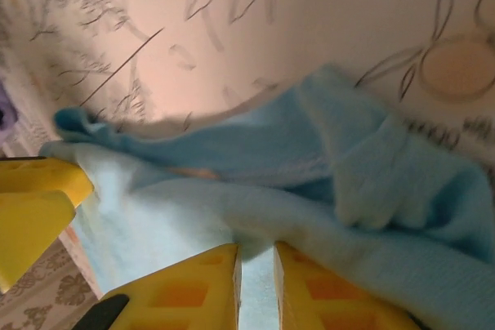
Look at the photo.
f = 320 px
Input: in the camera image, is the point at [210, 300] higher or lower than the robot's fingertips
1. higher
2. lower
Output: 2
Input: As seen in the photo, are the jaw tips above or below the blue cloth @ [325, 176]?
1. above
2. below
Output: 2
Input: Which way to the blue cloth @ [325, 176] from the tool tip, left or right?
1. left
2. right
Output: 2
